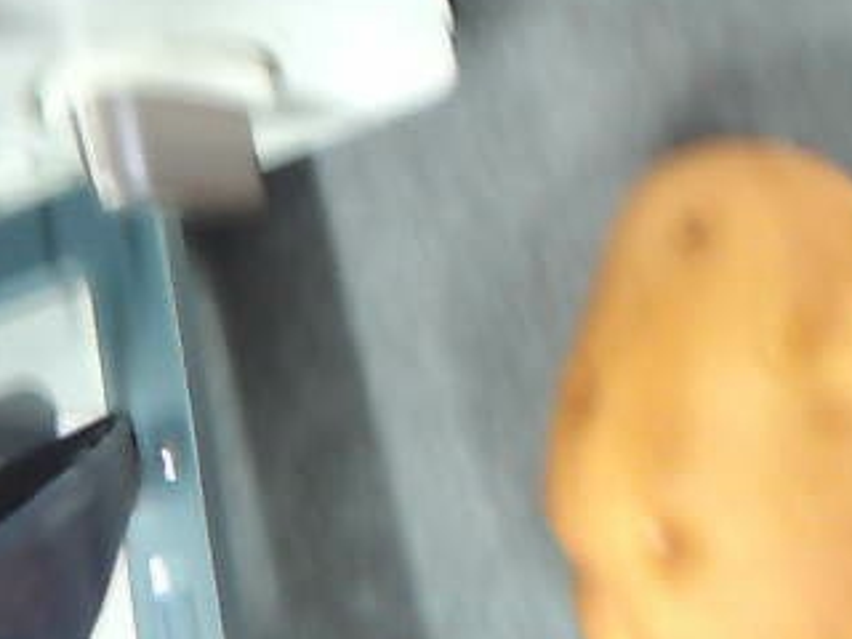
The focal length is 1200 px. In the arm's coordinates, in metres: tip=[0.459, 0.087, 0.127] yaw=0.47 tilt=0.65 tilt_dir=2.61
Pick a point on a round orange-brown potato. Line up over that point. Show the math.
Round orange-brown potato: pixel (752, 419)
Going straight down, the gripper lands at: (702, 439)
Error right in the picture ≈ 0.007 m
Error up in the picture ≈ 0.003 m
Picture right, in the arm's axes = (cos(yaw), sin(yaw)) = (cos(0.47), sin(0.47)) = (0.892, 0.453)
Picture up, in the arm's axes = (-sin(yaw), cos(yaw)) = (-0.453, 0.892)
Move = error right × picture right + error up × picture up = 0.007 × (0.892, 0.453) + 0.003 × (-0.453, 0.892) = (0.005, 0.006) m
Goal = tip + move = (0.459, 0.087) + (0.005, 0.006) = (0.464, 0.093) m
Distance to move = √(0.005² + 0.006²) = 0.008 m
Lined up already (within 0.02 m)? 0.008 < 0.02, so yes
